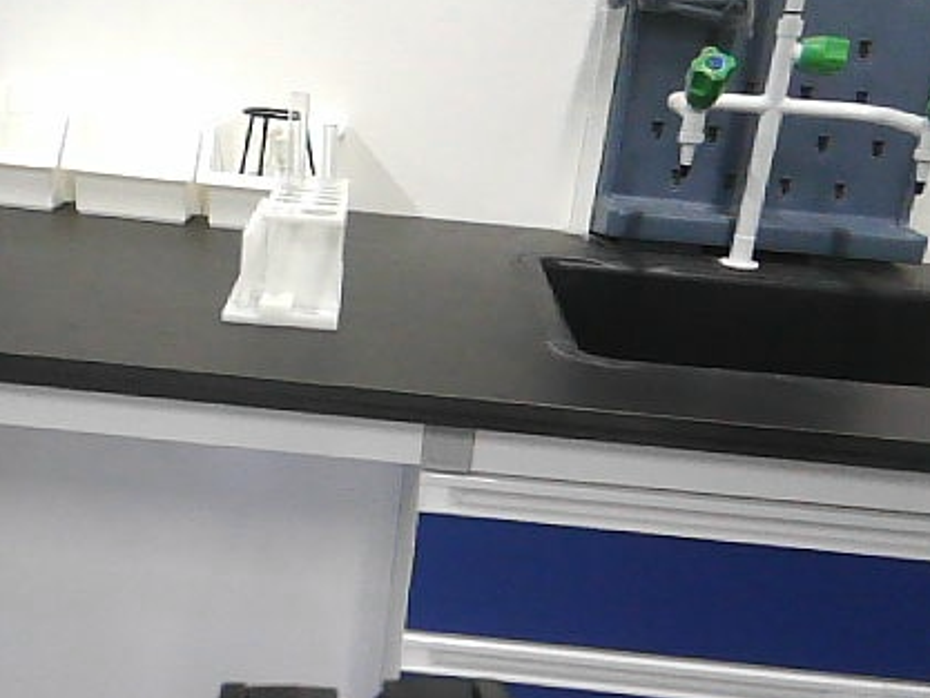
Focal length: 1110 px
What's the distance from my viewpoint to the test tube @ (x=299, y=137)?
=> 136.8 centimeters
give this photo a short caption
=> lab bench with tube rack and sink
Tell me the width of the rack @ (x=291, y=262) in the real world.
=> 8.7 centimeters
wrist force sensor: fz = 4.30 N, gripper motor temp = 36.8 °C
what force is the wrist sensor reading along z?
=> the wrist sensor reads 4.30 N along z.
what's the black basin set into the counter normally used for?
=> washing and draining water
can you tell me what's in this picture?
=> a lab bench with a black countertop holding a clear rack with glass tubes, some white bins along the wall, and a sink with a white tap and green handles, above blue drawers.
